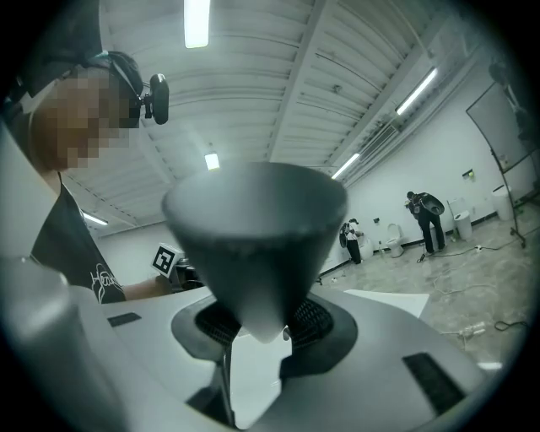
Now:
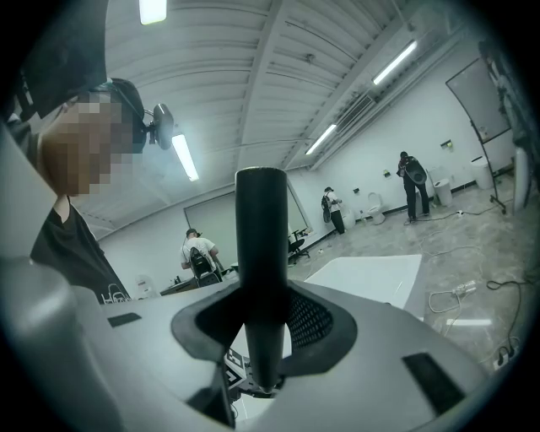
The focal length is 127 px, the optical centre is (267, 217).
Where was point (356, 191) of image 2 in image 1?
[376, 220]
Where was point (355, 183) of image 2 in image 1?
[376, 213]
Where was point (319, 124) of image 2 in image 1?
[343, 152]
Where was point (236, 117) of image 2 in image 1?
[265, 142]
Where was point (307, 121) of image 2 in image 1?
[332, 149]
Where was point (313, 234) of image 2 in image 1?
[328, 262]
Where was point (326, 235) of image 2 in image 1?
[342, 264]
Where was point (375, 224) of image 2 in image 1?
[393, 256]
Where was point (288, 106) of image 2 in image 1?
[314, 135]
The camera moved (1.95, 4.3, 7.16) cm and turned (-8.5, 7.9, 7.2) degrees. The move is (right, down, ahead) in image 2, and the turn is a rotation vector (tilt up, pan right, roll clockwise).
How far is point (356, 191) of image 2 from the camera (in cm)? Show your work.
Same point in image 1: (376, 220)
Lens distortion: too large to triangulate
Depth: about 337.8 cm
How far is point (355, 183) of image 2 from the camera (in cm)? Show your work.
Same point in image 1: (376, 213)
Lens distortion: too large to triangulate
Depth: about 331.9 cm
